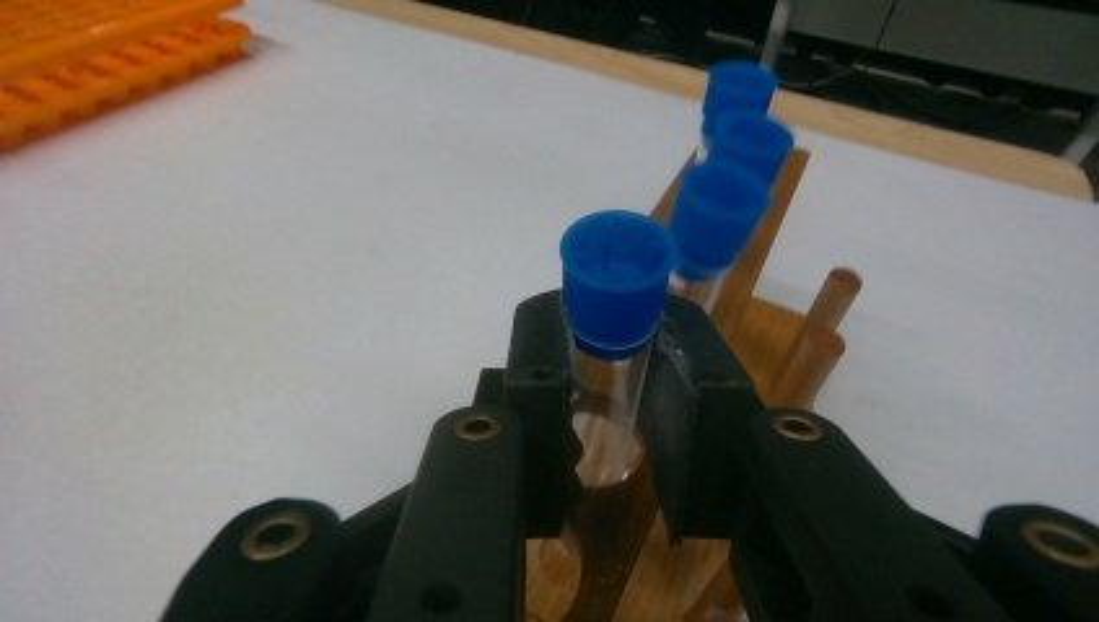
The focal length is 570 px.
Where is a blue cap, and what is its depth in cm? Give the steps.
Position in the image: (615, 242)
Opposite edges: (618, 211), (618, 358)
Span in the image = 358 − 211 = 147 px
True span ≈ 2.0 cm
Distance from the camera = focal length × true span ÷ span in the image = 570 × 2.0 ÷ 147 = 7.8 cm
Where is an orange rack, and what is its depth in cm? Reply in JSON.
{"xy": [94, 53], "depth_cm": 35.1}
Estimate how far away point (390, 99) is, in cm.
39.2
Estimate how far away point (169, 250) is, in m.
0.28
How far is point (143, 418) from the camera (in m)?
0.21
